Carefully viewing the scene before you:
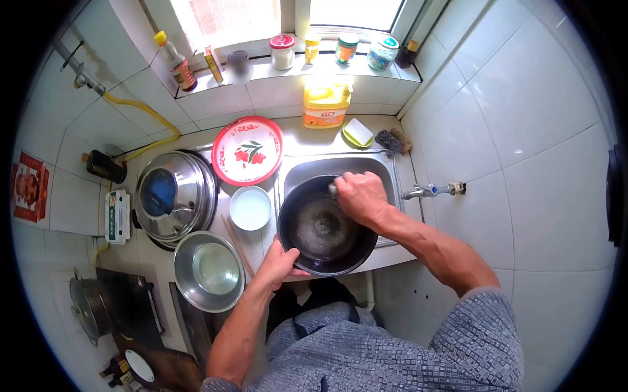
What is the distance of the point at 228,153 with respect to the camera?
0.669m

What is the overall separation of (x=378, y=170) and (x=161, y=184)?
773mm

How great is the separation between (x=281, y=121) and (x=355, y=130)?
281 millimetres

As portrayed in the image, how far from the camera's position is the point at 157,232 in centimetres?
55.9

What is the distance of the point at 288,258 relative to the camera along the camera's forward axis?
39.1 cm

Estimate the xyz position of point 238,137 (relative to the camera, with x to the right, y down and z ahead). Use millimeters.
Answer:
(-292, -221, 682)

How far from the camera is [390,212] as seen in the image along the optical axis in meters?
0.365

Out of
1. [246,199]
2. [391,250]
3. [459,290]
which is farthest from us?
[391,250]

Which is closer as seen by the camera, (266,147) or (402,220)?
(402,220)

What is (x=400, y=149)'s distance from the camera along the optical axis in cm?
72.0

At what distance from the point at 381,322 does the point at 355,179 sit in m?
1.321

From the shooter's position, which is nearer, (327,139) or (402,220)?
(402,220)

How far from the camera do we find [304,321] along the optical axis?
1.569 feet

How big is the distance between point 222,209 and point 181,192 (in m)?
0.162

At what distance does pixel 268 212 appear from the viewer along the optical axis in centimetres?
61.6

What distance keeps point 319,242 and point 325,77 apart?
0.487 metres

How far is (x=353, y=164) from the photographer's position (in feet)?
2.411

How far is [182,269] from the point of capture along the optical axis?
51.9 cm

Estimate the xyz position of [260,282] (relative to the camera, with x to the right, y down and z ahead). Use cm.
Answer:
(-10.8, 16.4, 34.8)

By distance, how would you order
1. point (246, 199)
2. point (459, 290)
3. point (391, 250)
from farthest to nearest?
point (391, 250), point (246, 199), point (459, 290)

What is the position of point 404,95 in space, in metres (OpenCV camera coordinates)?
(0.328, -0.383, 0.639)

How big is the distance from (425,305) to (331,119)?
0.859m

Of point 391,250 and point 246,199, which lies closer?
point 246,199
